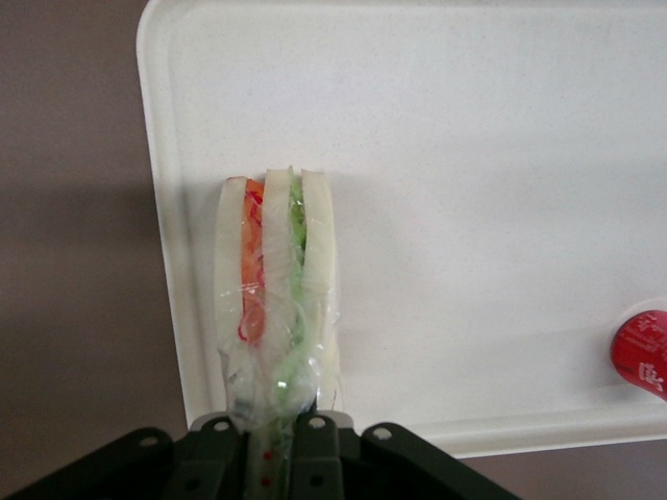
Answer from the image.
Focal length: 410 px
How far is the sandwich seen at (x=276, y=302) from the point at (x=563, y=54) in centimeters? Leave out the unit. 19.8
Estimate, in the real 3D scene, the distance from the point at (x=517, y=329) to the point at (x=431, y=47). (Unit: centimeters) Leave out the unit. 16.9
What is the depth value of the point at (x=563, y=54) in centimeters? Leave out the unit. 21.0
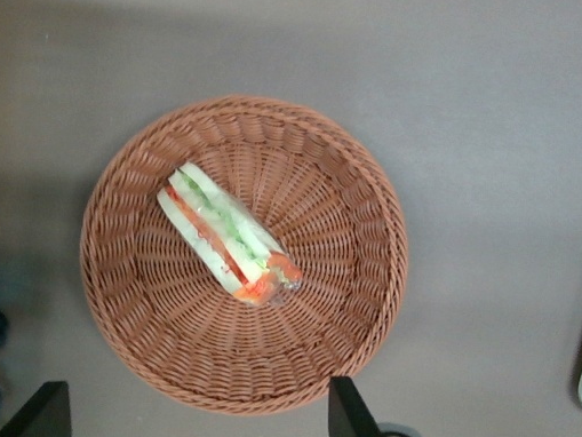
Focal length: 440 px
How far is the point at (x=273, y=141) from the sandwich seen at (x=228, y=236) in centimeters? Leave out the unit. 11.7
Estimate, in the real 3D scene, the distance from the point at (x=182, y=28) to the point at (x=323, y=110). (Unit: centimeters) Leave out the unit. 15.3
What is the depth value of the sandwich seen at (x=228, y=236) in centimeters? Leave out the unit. 34.6
